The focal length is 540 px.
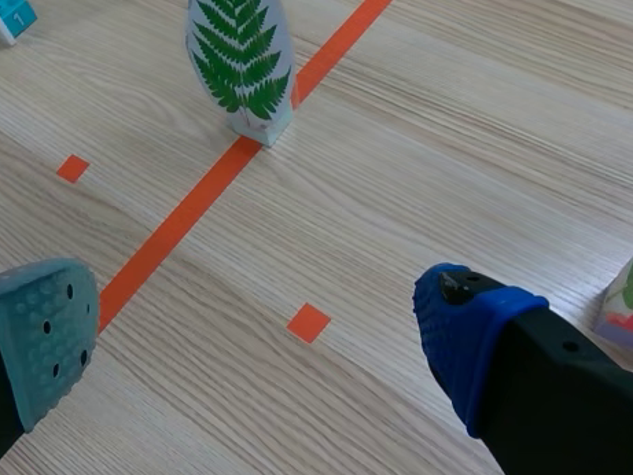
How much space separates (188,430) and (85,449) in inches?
2.42

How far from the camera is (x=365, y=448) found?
284 millimetres

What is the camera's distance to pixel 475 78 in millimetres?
401

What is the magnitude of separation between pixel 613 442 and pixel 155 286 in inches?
12.13

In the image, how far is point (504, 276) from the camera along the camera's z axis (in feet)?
1.063

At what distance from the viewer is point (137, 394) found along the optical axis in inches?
12.24

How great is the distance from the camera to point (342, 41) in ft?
1.420

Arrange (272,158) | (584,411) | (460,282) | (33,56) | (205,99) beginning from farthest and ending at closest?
(33,56) > (205,99) > (272,158) > (460,282) > (584,411)

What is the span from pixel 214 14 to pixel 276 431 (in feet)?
0.811

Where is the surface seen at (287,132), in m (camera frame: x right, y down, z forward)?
(-0.021, -0.076, 0.395)

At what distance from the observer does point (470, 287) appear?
0.107m

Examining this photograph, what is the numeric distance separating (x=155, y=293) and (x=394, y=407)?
0.165 meters

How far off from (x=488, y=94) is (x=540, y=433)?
344mm

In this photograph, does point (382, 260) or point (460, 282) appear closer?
point (460, 282)

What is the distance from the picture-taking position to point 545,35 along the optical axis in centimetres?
41.5

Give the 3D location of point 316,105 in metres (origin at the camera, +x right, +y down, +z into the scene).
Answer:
(0.000, -0.098, 0.404)

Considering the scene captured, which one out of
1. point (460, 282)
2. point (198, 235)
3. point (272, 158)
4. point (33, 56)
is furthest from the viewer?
point (33, 56)

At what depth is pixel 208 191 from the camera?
0.377m

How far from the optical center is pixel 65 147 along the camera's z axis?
0.410 meters

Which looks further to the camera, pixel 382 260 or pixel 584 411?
pixel 382 260

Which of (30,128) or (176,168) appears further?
(30,128)

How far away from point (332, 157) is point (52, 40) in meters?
0.284

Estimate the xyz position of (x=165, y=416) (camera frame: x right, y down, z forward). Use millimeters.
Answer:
(-87, 104, 303)
